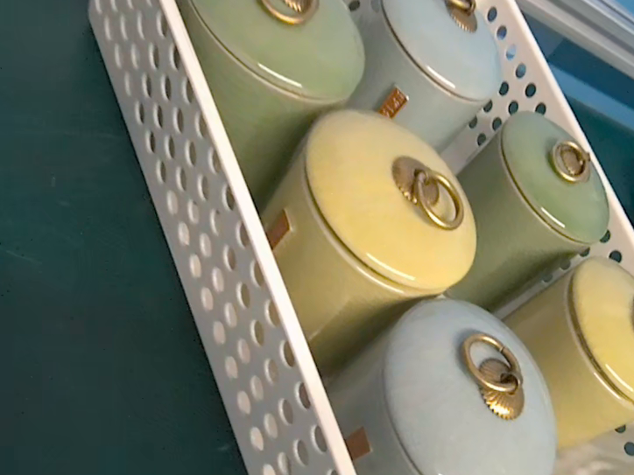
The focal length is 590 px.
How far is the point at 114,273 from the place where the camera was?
25.6 cm

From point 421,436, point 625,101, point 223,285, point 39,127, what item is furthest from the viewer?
point 625,101

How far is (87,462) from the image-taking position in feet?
0.697

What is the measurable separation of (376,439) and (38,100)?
7.96 inches

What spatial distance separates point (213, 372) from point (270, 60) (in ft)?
0.377

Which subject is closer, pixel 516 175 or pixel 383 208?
pixel 383 208

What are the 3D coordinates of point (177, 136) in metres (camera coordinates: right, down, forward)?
(-0.052, -0.034, 0.246)

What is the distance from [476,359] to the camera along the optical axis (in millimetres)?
196

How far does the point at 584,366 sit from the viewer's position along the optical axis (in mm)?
239

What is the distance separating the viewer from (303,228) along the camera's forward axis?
8.56 inches

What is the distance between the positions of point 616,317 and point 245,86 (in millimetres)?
181

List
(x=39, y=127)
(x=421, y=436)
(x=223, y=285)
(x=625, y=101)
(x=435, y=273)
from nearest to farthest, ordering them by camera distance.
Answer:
(x=421, y=436) → (x=435, y=273) → (x=223, y=285) → (x=39, y=127) → (x=625, y=101)

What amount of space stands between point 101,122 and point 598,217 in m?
0.239

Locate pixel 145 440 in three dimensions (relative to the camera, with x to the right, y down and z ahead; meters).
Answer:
(-0.064, 0.073, 0.225)

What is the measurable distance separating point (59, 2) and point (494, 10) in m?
0.247

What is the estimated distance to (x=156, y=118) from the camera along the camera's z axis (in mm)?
263

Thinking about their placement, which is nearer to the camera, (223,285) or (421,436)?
(421,436)

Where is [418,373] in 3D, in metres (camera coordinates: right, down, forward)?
(0.034, 0.043, 0.188)

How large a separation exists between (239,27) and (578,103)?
1.436ft

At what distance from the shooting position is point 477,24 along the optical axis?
0.311 metres

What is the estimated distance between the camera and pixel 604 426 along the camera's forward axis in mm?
252

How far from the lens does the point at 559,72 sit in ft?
1.795
